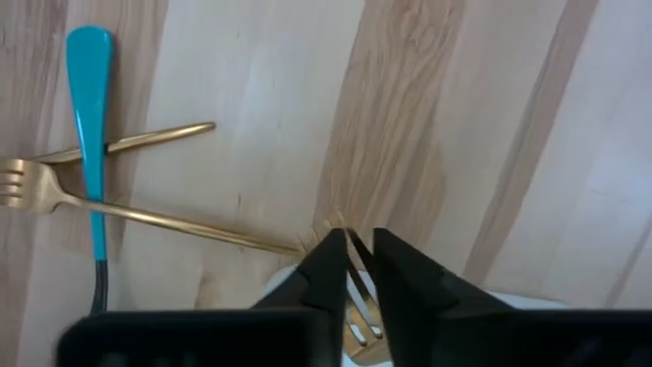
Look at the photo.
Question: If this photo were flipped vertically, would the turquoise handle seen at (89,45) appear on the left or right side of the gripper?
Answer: left

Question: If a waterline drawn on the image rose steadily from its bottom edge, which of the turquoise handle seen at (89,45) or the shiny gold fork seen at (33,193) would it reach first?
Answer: the shiny gold fork

